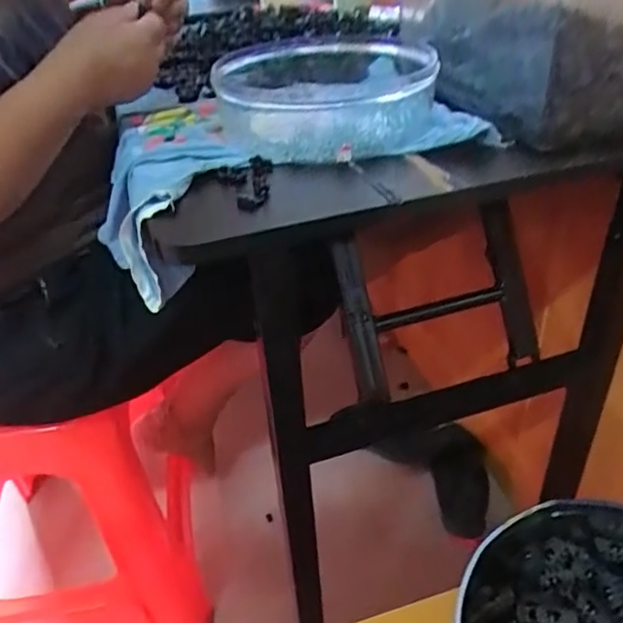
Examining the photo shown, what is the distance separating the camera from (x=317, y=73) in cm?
64.2

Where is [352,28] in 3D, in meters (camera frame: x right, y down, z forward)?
(0.054, -0.375, 0.787)

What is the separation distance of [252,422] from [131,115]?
61.7 cm

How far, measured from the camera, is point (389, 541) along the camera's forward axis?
1176 mm

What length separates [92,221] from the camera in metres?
0.571

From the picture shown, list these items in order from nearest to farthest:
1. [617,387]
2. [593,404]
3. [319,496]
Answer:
[593,404]
[617,387]
[319,496]

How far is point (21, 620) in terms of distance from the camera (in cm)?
78.7

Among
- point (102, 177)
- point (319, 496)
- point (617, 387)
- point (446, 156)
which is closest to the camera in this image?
point (446, 156)

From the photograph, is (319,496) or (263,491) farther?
(319,496)

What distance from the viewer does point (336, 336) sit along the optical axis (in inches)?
32.64

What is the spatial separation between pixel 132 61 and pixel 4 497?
2.723 feet

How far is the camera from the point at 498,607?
0.344 meters

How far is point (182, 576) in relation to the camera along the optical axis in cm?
85.7

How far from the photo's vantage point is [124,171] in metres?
0.504

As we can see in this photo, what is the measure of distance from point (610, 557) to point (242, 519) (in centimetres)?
79.6

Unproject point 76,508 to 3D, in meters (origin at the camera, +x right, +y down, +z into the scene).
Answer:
(-0.453, 0.379, 1.143)

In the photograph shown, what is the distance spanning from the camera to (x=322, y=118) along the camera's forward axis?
0.513m

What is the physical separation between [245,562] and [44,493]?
15.97 inches

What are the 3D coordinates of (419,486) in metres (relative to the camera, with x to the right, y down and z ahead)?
(0.209, 0.341, 1.152)

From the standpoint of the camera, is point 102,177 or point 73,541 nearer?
point 102,177

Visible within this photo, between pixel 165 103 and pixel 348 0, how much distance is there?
17.58 inches

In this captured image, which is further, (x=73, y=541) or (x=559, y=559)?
(x=73, y=541)

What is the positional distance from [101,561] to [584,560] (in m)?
1.090
